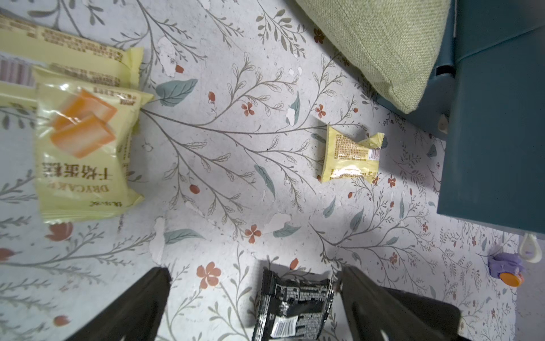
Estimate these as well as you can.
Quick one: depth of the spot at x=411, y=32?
Approximately 14.6 cm.

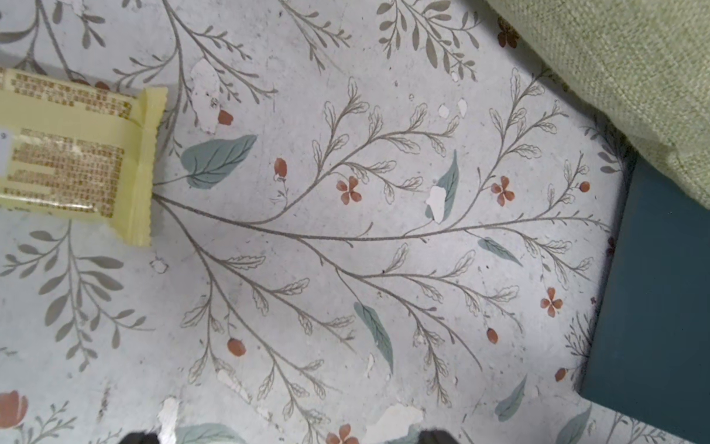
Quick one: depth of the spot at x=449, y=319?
Approximately 19.4 cm.

